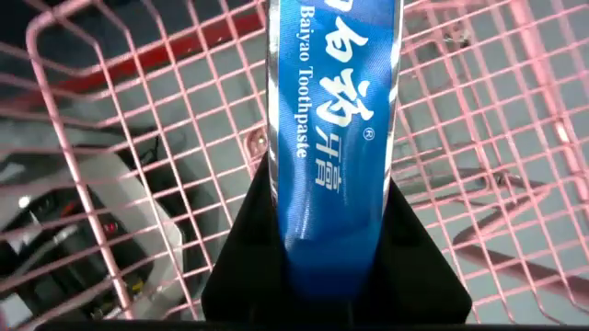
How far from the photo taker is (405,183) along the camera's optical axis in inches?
32.11

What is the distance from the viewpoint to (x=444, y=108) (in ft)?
2.639

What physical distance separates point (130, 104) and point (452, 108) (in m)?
0.904

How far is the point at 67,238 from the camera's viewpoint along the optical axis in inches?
27.22

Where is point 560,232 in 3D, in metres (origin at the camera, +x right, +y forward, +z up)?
(0.713, 0.784, -0.173)

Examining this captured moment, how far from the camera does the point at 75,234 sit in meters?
0.693

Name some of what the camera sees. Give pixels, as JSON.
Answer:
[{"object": "blue toothpaste box", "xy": [332, 119]}]

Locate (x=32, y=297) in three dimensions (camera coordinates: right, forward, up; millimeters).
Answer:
(-551, 665, -285)

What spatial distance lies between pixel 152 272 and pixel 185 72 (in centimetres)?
53.9

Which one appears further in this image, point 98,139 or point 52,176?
point 98,139

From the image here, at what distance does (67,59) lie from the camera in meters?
0.815

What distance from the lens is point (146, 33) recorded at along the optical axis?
0.778 meters

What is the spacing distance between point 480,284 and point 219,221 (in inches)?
28.66

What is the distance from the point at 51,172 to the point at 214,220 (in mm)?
392

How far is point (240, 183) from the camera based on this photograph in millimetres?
861

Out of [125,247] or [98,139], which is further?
[98,139]

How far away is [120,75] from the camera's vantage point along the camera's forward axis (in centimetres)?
84.4
